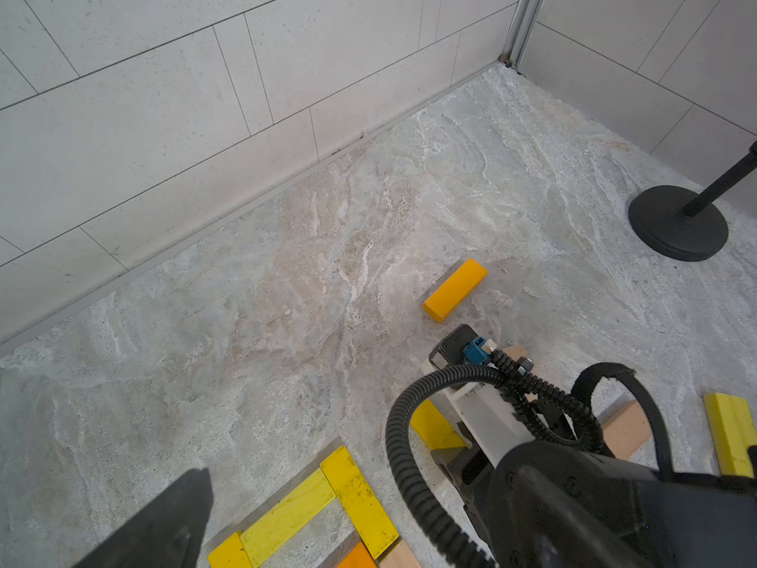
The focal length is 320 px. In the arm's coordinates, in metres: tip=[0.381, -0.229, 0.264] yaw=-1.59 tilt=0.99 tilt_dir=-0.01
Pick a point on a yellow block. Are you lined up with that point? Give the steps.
Yellow block: pixel (470, 273)
Going straight down, the gripper lands at: (366, 486)
Gap right in the picture ≈ 0.134 m
Gap up in the picture ≈ 0.217 m
Picture right, in the arm's axes = (cos(yaw), sin(yaw)) = (cos(-1.59), sin(-1.59)) = (-0.019, -1.000)
Picture up, in the arm's axes = (-sin(yaw), cos(yaw)) = (1.000, -0.019)
Move = gap right · picture right + gap up · picture up = 0.134 · (-0.019, -1.000) + 0.217 · (1.000, -0.019) = (0.214, -0.138) m
Goal = tip + move = (0.381, -0.229) + (0.214, -0.138) = (0.595, -0.367) m
Distance to move = √(0.214² + (-0.138)²) = 0.255 m
Lined up (within 0.02 m)? 0.255 ≥ 0.02, so no
